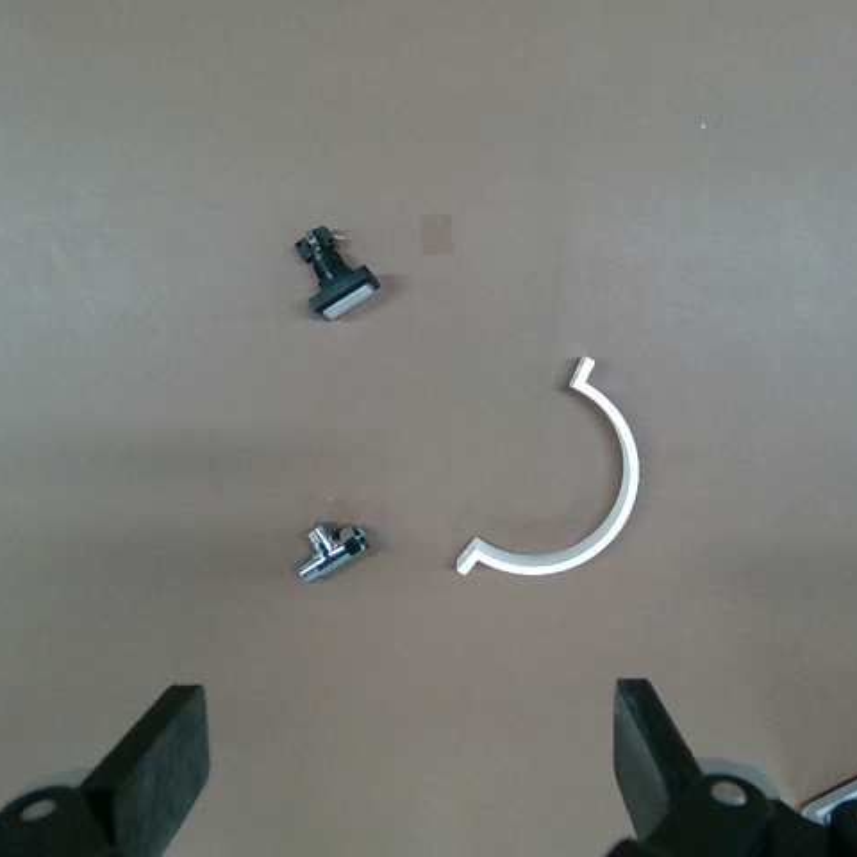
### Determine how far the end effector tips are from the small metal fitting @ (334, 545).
15.5 inches

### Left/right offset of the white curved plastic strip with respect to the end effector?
2.2 inches right

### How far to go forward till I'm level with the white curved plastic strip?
15.0 inches

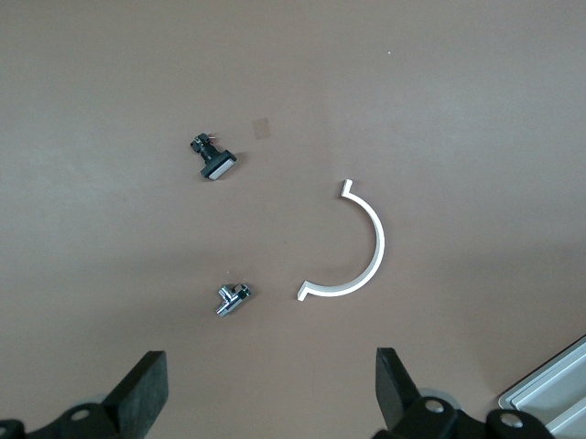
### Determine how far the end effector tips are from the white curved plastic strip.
14.9 inches

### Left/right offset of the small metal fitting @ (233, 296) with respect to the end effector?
3.4 inches left

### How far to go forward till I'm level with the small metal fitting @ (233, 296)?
14.5 inches

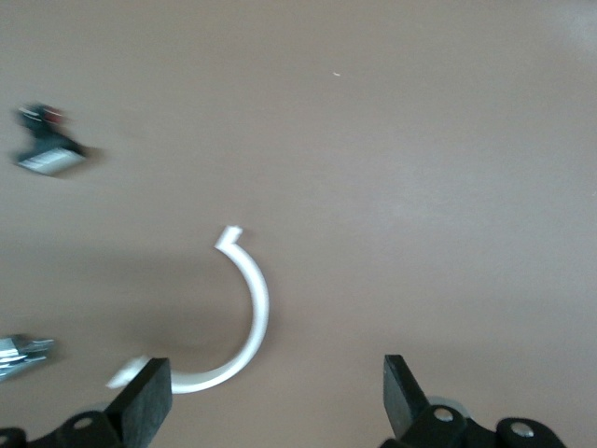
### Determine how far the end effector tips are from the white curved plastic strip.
9.8 inches

